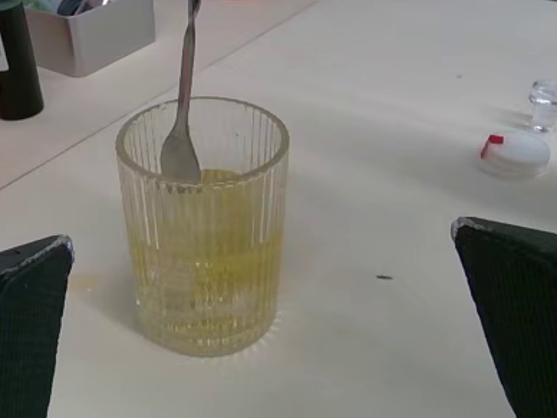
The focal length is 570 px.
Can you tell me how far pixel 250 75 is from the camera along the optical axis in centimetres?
48.5

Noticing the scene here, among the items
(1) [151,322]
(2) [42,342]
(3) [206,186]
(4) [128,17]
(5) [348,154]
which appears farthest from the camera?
(4) [128,17]

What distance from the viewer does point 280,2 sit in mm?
637

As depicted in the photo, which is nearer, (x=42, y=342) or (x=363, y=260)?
(x=42, y=342)

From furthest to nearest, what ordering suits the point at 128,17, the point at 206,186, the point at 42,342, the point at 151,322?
1. the point at 128,17
2. the point at 151,322
3. the point at 206,186
4. the point at 42,342

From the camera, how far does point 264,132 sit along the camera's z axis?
0.24 meters

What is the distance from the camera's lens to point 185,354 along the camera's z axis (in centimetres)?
25.1

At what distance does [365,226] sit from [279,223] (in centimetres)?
10.1

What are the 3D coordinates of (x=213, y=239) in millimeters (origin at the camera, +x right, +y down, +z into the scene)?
(-25, 12, 218)

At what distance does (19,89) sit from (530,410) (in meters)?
0.40

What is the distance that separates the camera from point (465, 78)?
1.601 feet

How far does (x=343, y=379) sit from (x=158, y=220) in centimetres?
10.5

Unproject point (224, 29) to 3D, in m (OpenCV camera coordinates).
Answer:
(-0.055, -0.181, 0.565)

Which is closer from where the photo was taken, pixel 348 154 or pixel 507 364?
pixel 507 364

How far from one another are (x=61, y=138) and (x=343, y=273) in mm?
227

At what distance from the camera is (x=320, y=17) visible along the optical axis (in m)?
0.60

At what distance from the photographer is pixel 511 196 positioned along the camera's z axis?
1.172ft

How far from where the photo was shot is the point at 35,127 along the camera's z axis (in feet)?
1.32

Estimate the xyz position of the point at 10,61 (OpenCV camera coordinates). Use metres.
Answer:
(-0.189, -0.105, 0.379)

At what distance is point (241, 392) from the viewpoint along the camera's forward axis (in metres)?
0.24

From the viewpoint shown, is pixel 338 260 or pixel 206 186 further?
pixel 338 260

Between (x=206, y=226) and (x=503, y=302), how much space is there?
0.14 meters

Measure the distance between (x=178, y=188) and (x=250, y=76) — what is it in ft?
0.97
